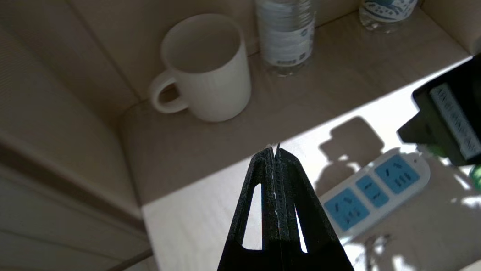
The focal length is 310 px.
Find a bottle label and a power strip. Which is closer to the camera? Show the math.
Bottle label: at (286, 46), depth ~ 41.6 cm
Power strip: at (386, 183), depth ~ 34.8 cm
Depths: 34.8 < 41.6
Closer to the camera: power strip
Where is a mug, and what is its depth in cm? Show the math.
Position in the image: (203, 44)
Edges: (161, 57), (249, 74)
Size in the image = sqrt((249 - 161)**2 + (74 - 57)**2) = 90 px
Real size ~ 11.3 cm
Depth = focal length * real size / size in the image = 310 * 11.3 / 90 = 38.9 cm
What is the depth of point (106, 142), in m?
0.438
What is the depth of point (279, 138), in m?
0.433
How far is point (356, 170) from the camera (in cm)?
39.4
